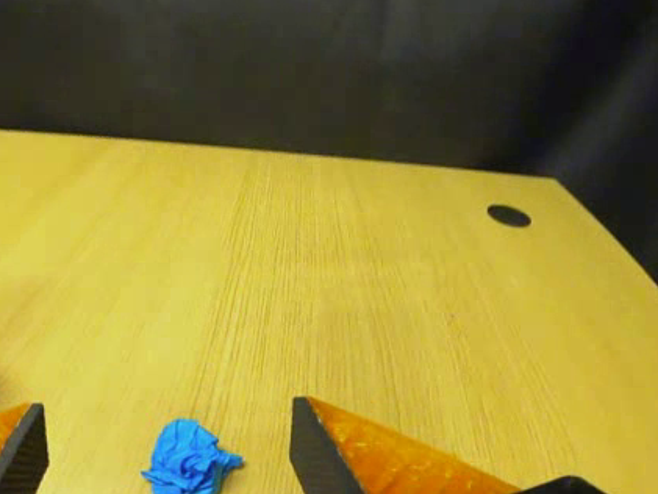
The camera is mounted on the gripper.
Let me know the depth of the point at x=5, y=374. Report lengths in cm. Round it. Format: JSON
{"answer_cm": 24}
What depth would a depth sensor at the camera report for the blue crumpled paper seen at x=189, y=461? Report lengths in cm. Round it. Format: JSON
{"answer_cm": 20}
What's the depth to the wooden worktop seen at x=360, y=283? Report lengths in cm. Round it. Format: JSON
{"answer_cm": 40}
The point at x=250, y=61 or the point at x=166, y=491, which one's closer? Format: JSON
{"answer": "point at x=166, y=491"}
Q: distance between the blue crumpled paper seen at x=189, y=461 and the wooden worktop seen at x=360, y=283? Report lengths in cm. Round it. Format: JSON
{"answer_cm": 23}
